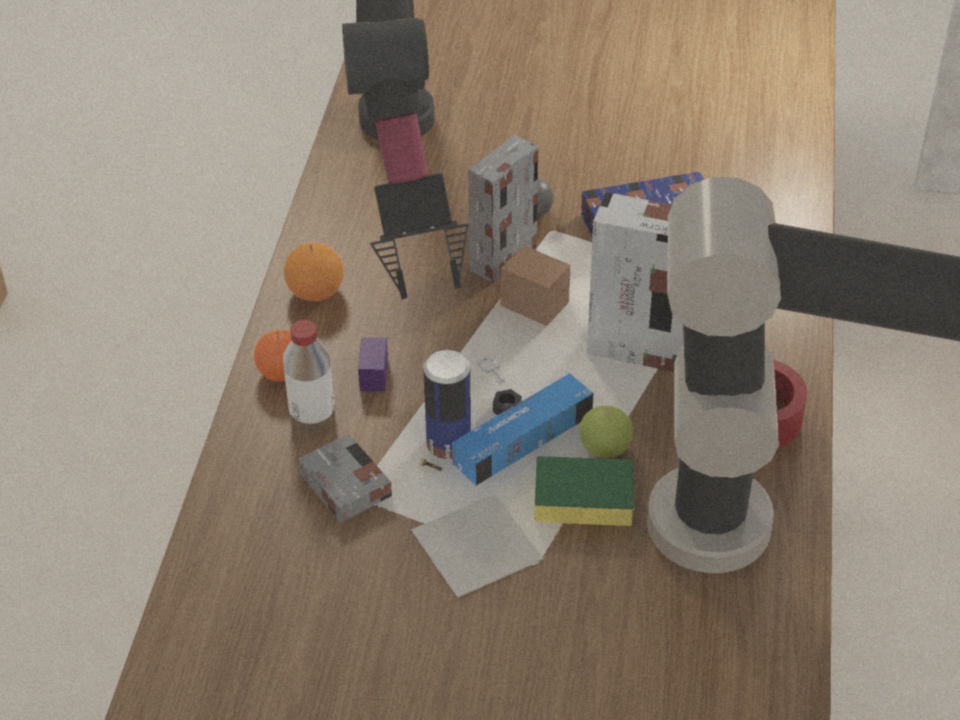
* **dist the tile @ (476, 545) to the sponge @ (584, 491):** 14 cm.
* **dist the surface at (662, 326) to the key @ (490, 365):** 22 cm.
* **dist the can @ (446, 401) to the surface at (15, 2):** 282 cm.
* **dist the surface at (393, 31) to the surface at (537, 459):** 52 cm.
